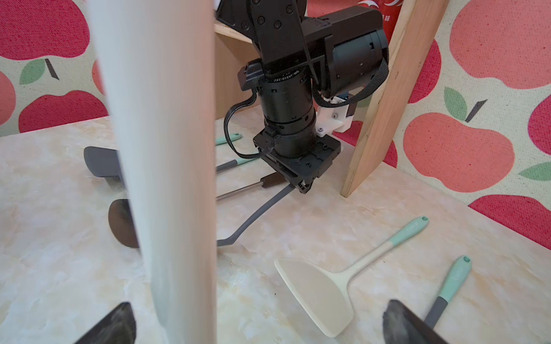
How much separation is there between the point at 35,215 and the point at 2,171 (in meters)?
0.145

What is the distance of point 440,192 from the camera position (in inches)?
21.76

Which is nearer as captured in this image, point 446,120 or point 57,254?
point 57,254

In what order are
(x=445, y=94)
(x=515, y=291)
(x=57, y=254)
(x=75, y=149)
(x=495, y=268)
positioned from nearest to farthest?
1. (x=57, y=254)
2. (x=515, y=291)
3. (x=495, y=268)
4. (x=75, y=149)
5. (x=445, y=94)

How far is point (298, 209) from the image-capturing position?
45.1 cm

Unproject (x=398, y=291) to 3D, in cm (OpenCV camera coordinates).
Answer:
(16.1, 14.8, 35.4)

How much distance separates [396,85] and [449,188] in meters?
0.284

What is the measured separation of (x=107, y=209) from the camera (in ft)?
1.253

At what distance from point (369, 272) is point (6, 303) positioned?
1.445 ft

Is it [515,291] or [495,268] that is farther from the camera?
[495,268]

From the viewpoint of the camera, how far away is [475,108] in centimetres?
50.4

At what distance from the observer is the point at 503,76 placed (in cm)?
46.9

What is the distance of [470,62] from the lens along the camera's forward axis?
48.8 cm

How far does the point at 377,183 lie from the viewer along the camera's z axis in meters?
0.548

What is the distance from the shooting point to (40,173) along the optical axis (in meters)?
0.419

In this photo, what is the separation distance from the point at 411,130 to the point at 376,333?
1.385 ft

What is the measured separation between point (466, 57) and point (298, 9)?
44.6 centimetres

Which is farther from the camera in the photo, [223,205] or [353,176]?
[353,176]

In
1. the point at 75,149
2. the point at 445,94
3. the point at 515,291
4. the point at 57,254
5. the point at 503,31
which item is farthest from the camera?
the point at 445,94

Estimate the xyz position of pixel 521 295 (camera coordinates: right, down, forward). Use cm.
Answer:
(33.7, 15.9, 38.2)

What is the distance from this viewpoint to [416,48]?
41.3cm

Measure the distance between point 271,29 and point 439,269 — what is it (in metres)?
0.391

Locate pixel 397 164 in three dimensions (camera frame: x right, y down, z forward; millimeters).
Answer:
(284, -18, 630)
